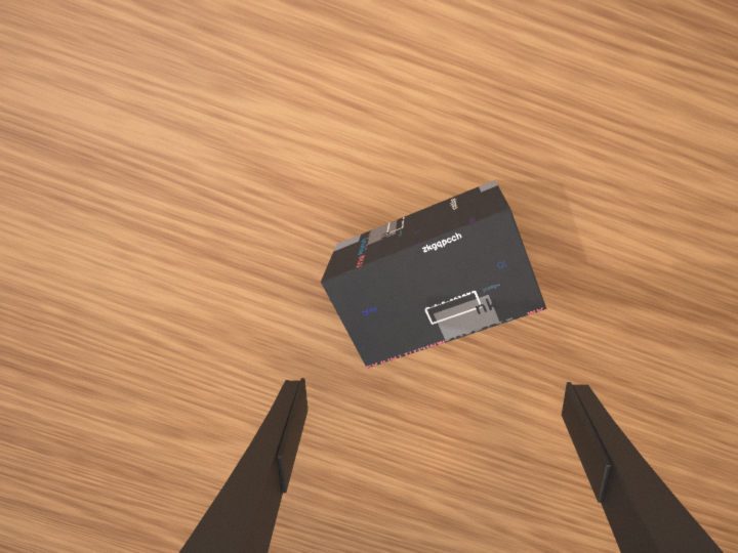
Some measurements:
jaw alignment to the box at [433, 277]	Right 3 mm and up 12 mm
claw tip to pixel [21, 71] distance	277 mm
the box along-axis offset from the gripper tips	75 mm
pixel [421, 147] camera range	271 mm
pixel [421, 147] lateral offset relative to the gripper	Left 3 mm
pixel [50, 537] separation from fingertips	430 mm
